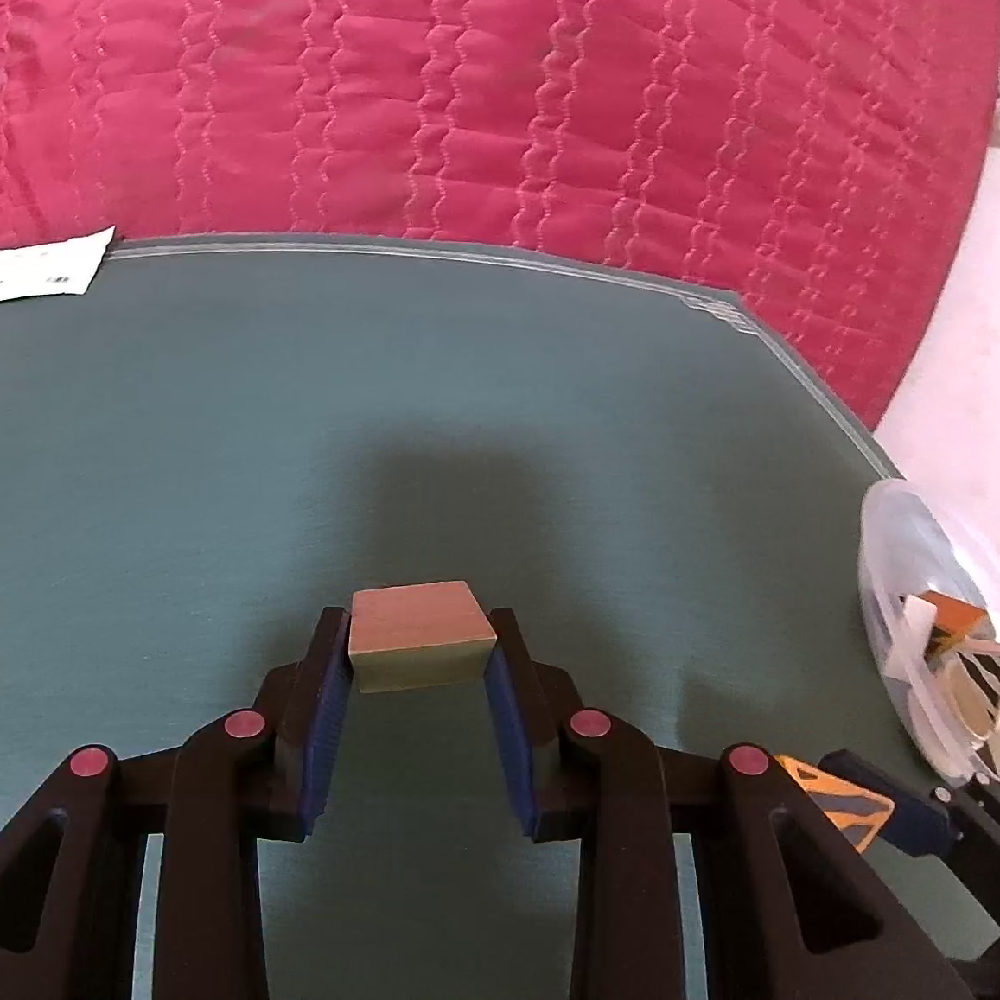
If a robot cleared objects in order of distance from the camera, nearest first, would the plain tan wooden block at (423, 634) be cleared before the white paper slip?
Yes

With only the camera's flash lighting them and equally reflective surfaces, which should I tell someone will look brighter, the plain tan wooden block at (423, 634) or the white paper slip?
The plain tan wooden block

If the camera photo were rotated 180 degrees, which side of the plain tan wooden block at (423, 634) would the white paper slip appear on: right or left?
Right

Which way does the white paper slip slide in the picture if it's pulled toward the plain tan wooden block at (423, 634), right or left?
Right

